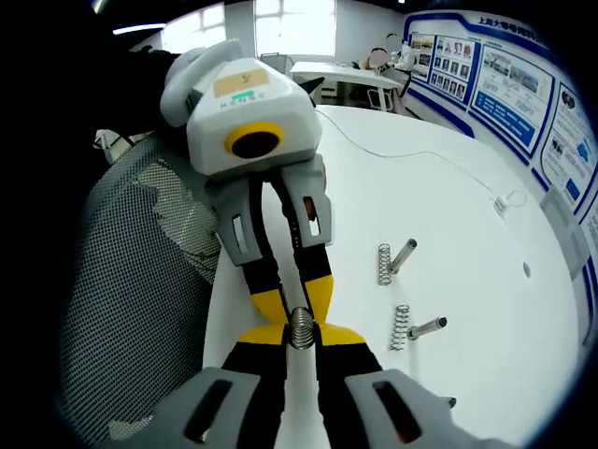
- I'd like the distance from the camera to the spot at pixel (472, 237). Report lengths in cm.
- Roughly 25.8 cm.
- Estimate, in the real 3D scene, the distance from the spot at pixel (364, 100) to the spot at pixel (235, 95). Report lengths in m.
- Roughly 2.577 m.
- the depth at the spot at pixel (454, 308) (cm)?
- Roughly 18.8 cm.
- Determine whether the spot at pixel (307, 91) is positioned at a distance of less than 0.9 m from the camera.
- Yes.
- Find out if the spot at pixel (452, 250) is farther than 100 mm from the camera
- Yes.
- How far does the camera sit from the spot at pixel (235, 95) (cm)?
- Roughly 6.6 cm.
